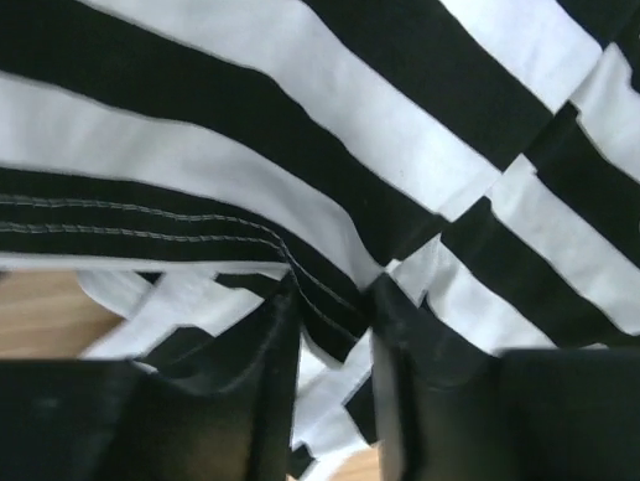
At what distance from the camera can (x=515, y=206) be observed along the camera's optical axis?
0.145 m

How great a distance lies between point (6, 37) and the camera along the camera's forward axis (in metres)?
0.110

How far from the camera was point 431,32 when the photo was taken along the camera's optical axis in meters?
0.114

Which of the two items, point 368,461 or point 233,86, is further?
point 368,461

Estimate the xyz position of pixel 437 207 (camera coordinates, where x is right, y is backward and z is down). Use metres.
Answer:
(0.032, -0.131, -0.009)

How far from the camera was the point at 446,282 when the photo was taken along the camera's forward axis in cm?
15.0

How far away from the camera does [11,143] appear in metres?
0.115

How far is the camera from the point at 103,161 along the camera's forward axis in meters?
0.122

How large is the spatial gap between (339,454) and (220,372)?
0.426 ft

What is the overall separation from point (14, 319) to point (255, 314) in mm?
91

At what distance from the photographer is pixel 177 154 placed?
125 millimetres

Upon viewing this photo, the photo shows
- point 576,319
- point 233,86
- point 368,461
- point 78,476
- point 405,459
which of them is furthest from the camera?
point 368,461

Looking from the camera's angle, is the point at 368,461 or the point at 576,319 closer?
the point at 576,319

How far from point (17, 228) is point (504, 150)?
0.126 m

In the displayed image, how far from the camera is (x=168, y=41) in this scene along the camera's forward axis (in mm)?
114

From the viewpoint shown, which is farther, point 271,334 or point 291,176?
point 291,176

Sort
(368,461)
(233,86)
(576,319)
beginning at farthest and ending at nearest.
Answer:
(368,461) > (576,319) > (233,86)

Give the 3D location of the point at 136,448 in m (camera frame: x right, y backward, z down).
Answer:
(-0.014, -0.038, 0.016)

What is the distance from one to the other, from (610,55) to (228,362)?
5.15 inches

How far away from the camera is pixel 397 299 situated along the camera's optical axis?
115mm

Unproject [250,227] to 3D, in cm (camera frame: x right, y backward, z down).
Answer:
(-1.8, -13.2, -0.4)

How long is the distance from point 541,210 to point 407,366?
3.63 inches
